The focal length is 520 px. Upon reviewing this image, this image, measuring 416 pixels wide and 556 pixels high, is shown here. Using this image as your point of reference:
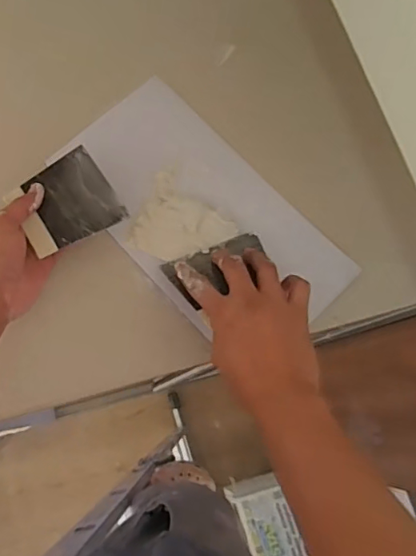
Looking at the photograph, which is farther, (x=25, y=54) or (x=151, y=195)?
(x=25, y=54)

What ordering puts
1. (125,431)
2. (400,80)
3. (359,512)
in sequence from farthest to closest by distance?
1. (125,431)
2. (400,80)
3. (359,512)

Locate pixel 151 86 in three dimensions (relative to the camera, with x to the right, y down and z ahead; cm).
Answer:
(-7.3, -23.0, 61.6)

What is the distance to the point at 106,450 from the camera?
268.6 centimetres

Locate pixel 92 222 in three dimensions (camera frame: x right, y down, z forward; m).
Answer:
(-0.120, -0.056, 0.509)

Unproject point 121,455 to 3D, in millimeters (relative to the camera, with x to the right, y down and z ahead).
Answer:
(-477, 925, 2682)

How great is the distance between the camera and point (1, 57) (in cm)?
67.5

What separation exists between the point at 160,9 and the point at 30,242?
17.68 inches

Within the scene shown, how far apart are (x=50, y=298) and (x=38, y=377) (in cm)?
8.6

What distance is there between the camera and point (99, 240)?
1.816 feet

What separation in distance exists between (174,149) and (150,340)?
8.67 inches

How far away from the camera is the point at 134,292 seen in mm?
561

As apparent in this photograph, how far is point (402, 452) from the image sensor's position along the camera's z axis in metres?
1.66

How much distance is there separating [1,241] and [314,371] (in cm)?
29.6

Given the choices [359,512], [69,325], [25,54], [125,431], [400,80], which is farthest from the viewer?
[125,431]

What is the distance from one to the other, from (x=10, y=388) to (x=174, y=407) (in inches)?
86.28

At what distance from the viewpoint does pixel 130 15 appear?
2.455ft

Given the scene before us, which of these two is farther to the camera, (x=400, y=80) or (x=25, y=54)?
(x=25, y=54)

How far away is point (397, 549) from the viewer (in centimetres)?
33.9

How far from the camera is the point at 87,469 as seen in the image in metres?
2.69

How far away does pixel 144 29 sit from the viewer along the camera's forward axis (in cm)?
75.6

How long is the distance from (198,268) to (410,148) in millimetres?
220

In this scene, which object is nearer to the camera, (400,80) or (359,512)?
(359,512)
